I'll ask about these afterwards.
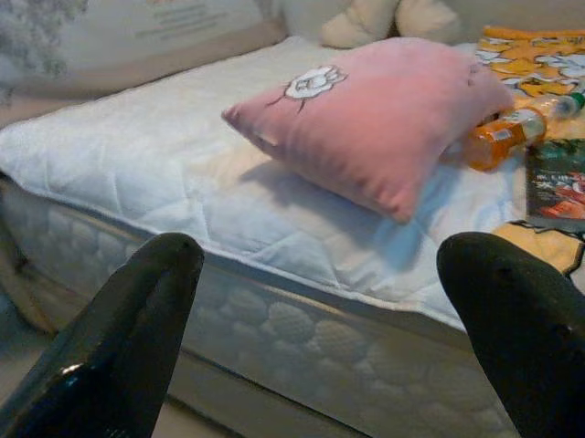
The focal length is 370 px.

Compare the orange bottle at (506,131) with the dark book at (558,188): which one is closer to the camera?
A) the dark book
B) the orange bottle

A) the dark book

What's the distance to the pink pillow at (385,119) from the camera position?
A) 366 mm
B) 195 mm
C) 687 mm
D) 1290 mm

A) 366 mm

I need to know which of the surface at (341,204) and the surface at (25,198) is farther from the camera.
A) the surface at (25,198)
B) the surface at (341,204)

A) the surface at (25,198)

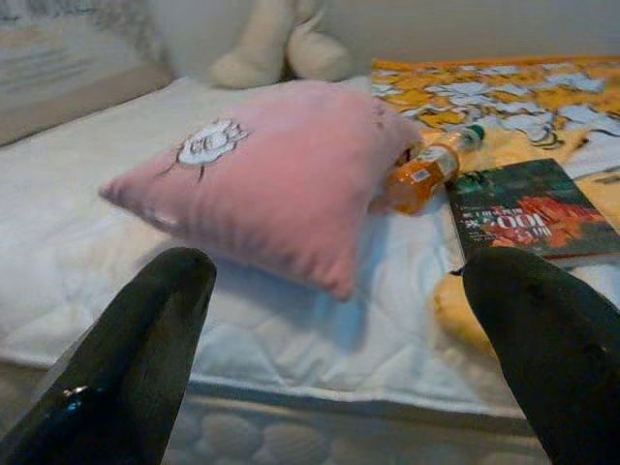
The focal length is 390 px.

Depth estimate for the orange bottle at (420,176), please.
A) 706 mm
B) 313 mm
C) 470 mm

C) 470 mm

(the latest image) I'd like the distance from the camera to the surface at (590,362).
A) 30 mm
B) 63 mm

B) 63 mm

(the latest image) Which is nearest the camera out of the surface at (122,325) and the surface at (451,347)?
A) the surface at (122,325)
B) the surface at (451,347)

A) the surface at (122,325)

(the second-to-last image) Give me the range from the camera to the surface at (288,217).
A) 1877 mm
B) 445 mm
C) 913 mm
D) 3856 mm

B) 445 mm

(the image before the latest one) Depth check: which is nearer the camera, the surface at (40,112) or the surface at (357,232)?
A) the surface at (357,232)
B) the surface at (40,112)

A) the surface at (357,232)

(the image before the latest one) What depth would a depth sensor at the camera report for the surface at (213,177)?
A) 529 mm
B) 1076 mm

A) 529 mm

